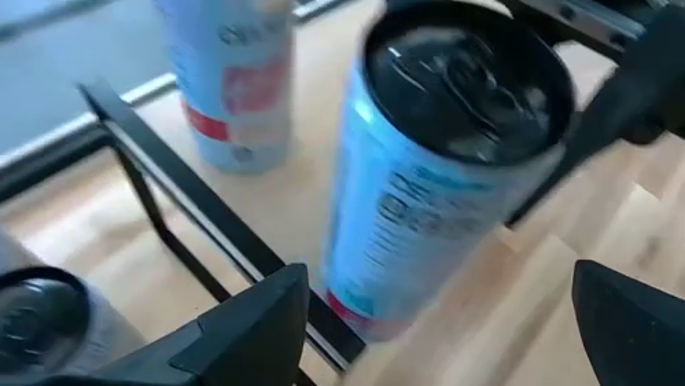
<question>If the hand sits mid-frame, which side of it, right or left, has less room to spare because of the white can at x=448, y=193?
(A) right (B) left</question>
<answer>(A) right</answer>
<question>To put the white can at x=448, y=193 dead centre, is aiming the camera a bit more to the left the correct fix?
(A) no (B) yes</question>
<answer>(A) no</answer>
